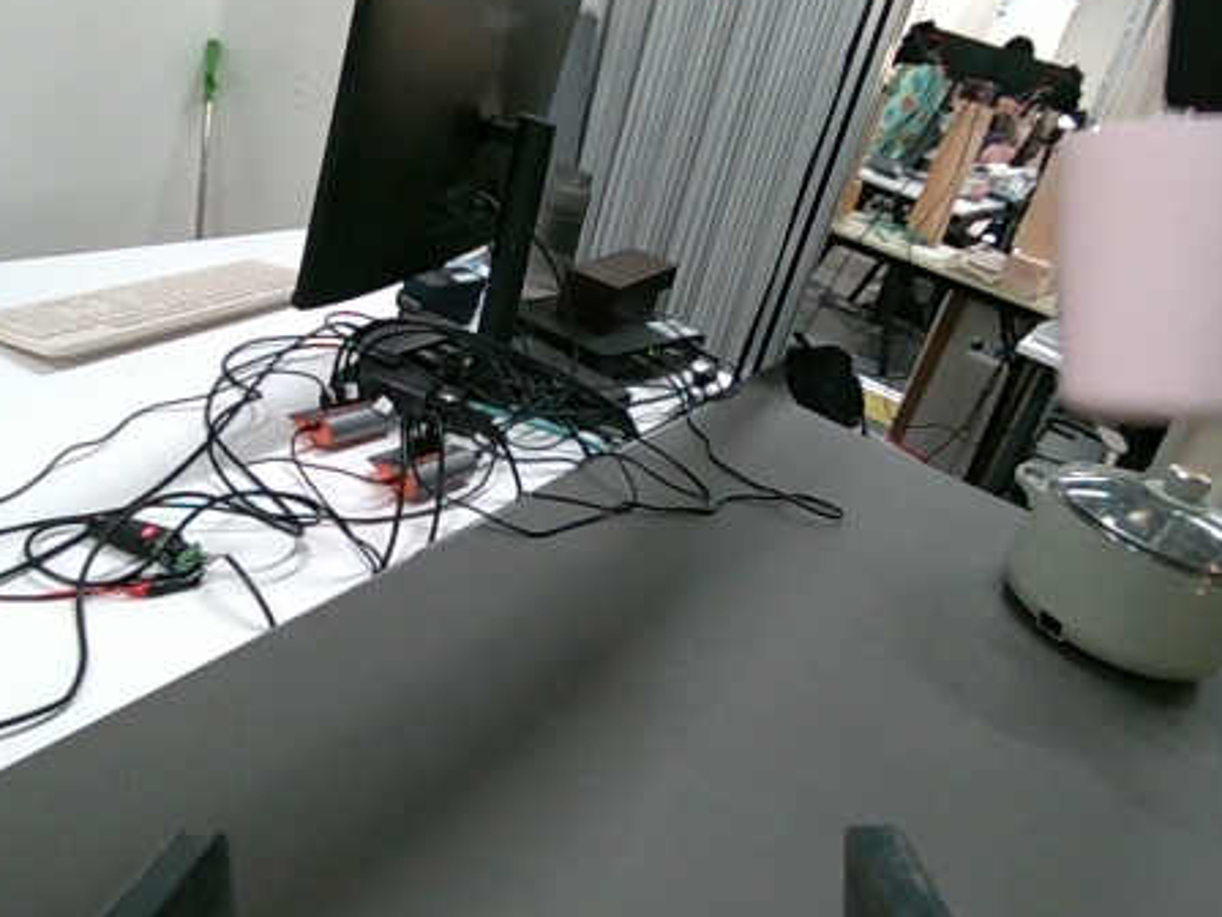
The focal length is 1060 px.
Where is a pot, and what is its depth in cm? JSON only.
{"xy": [1152, 574], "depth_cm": 100.0}
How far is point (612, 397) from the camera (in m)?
1.27
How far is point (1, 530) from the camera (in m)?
0.79
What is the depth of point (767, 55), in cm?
238.9
